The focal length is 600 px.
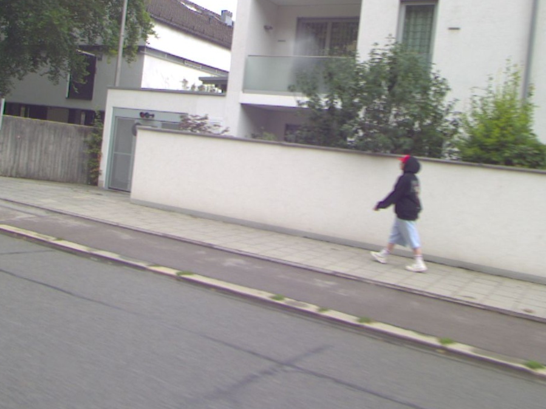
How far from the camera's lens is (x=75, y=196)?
12878mm

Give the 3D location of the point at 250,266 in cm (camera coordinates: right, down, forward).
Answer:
(-31, 81, 832)

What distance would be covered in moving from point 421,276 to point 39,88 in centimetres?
2662

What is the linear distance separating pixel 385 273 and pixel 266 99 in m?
7.85

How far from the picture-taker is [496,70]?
1255 cm

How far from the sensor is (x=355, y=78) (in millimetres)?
10878

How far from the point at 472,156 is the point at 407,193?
5.63ft

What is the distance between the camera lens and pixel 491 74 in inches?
496

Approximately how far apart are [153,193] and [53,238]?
406 centimetres

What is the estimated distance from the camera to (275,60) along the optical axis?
54.8 ft

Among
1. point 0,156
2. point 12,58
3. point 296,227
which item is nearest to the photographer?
point 296,227

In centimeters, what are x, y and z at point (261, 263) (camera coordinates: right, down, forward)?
(-16, 80, 849)

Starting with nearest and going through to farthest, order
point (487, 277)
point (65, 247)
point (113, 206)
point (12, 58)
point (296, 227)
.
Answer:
point (65, 247)
point (487, 277)
point (296, 227)
point (113, 206)
point (12, 58)

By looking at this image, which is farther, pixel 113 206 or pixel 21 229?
pixel 113 206

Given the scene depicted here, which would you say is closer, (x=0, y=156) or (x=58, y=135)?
(x=0, y=156)

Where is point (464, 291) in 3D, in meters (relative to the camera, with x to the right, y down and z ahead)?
(2.47, 1.07, 7.91)

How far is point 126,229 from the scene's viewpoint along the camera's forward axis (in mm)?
9961

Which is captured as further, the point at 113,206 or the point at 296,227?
the point at 113,206

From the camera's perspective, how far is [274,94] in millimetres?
15180

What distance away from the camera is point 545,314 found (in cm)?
729

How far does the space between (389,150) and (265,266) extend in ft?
10.2

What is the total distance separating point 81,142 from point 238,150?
8.35m

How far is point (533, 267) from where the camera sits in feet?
29.9
